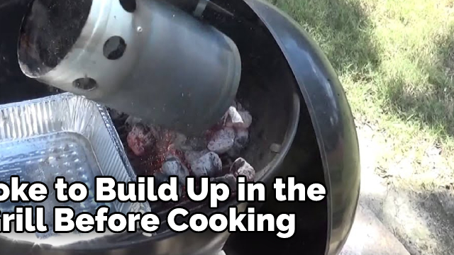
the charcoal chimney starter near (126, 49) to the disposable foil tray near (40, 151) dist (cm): 36.0
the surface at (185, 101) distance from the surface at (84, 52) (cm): 17.4
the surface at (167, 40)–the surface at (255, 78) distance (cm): 26.1
